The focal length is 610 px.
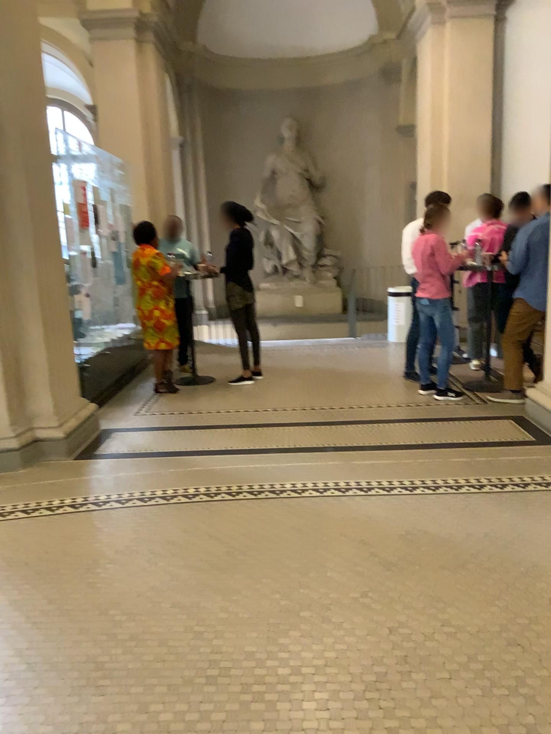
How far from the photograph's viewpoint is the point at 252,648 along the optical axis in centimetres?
214

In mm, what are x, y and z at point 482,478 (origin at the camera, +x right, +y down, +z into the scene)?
(1174, 652, 3488)

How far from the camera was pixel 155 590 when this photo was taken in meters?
2.51

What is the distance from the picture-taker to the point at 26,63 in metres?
3.81

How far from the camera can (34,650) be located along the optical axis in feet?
7.11

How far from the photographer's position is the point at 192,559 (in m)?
2.75

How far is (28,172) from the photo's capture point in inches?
155

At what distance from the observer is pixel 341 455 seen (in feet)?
13.1

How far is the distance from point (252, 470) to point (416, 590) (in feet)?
5.11

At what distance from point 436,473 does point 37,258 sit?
114 inches

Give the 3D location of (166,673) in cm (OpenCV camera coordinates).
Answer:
(-37, 103, 203)

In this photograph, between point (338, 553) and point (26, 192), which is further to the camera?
point (26, 192)

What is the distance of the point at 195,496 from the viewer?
11.3ft

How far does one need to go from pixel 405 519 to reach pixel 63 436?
2.43m

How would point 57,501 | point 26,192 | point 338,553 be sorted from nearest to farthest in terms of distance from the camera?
point 338,553
point 57,501
point 26,192

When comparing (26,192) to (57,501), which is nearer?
(57,501)

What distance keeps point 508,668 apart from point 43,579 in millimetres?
1881

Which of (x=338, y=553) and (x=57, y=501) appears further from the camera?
(x=57, y=501)

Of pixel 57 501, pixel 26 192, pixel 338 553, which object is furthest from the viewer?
pixel 26 192

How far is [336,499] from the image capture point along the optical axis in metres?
3.35

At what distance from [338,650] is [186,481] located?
1.75 meters

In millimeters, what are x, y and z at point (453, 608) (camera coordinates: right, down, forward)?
(670, 922, 2316)

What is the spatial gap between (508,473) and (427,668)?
5.86 feet
